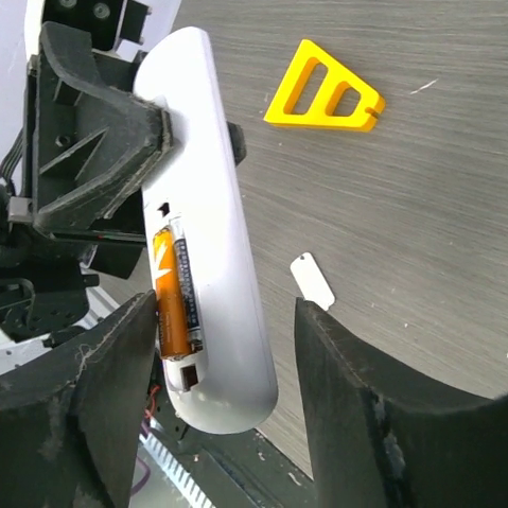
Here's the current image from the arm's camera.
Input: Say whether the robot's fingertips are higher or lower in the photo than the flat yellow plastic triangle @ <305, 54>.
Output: lower
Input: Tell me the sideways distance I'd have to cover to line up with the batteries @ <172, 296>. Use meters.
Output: 0.017 meters left
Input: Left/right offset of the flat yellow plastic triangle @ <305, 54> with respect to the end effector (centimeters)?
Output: 7.9 centimeters right
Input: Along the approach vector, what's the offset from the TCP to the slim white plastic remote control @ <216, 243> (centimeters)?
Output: 1.0 centimeters
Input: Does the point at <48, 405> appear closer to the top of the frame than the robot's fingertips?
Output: no
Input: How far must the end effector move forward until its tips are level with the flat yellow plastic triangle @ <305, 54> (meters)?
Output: 0.393 meters
